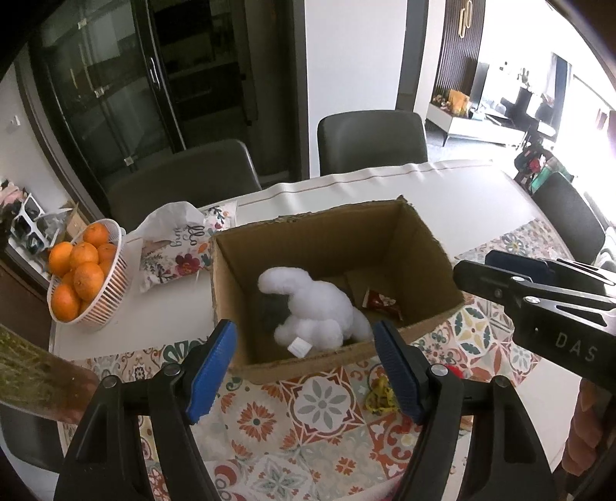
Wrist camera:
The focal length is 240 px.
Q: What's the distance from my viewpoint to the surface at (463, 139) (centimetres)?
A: about 211.3 cm
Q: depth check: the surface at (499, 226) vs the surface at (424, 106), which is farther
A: the surface at (424, 106)
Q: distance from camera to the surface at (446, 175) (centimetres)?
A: about 54.6 cm
